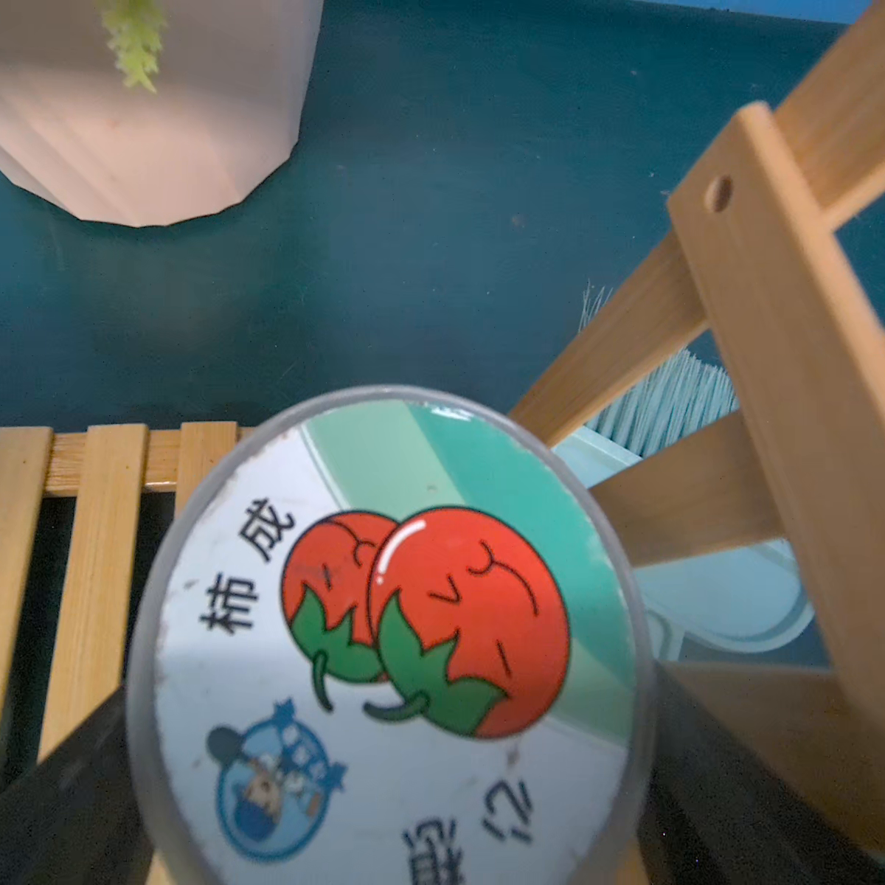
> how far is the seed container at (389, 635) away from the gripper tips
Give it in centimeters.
approx 2.8 cm
